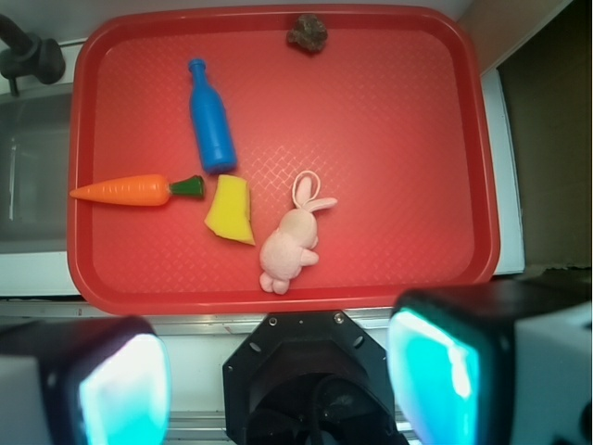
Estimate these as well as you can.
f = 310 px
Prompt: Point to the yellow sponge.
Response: (233, 211)

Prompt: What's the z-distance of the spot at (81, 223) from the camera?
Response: Depth: 28.3 cm.

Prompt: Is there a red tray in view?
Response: yes

